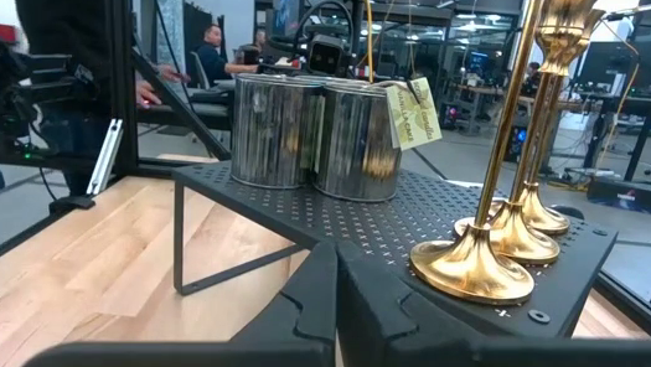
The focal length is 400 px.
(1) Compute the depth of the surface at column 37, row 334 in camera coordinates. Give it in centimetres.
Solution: 32.8 centimetres
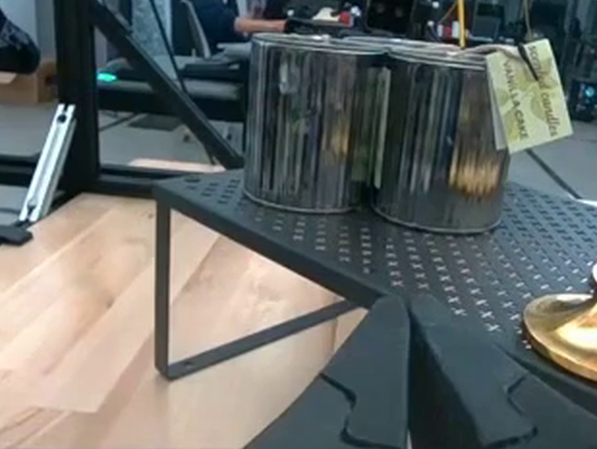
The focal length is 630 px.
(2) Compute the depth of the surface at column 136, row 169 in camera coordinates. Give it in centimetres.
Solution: 85.1 centimetres
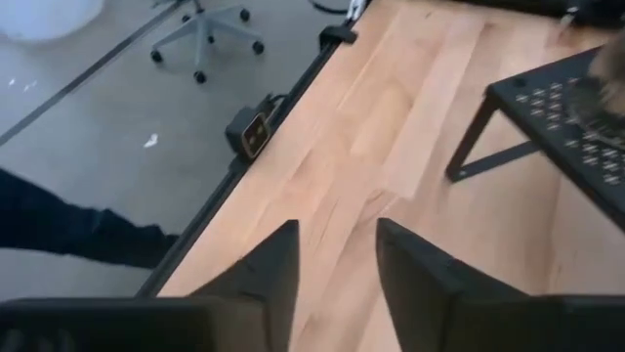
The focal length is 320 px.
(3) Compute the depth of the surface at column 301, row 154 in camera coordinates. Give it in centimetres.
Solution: 40.3 centimetres
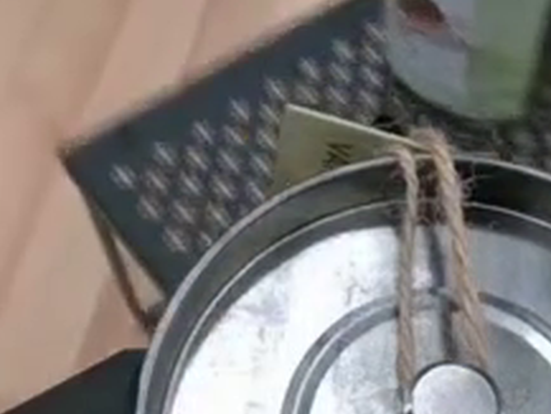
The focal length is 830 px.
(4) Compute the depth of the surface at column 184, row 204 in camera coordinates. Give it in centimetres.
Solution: 28.0 centimetres
